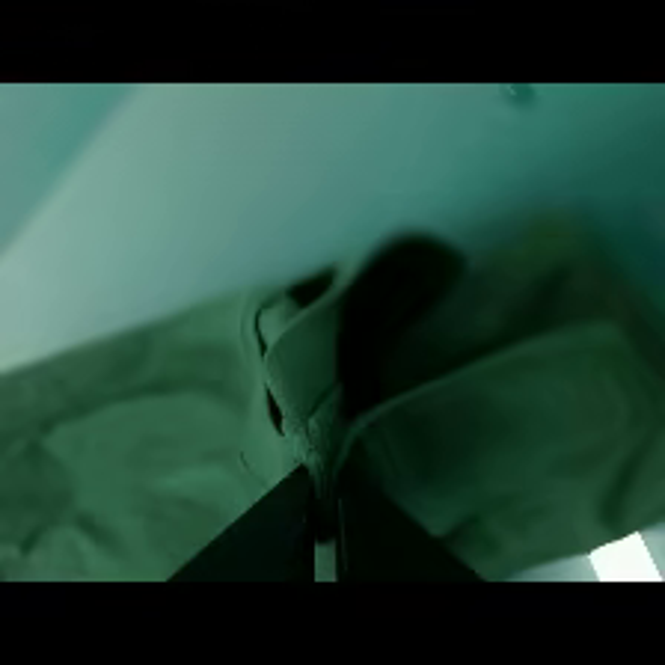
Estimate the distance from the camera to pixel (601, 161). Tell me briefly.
About 31cm from the camera.
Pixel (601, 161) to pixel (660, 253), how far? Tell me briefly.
Roughly 6cm in a straight line.
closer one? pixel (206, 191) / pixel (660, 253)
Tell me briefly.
Pixel (660, 253), I think.
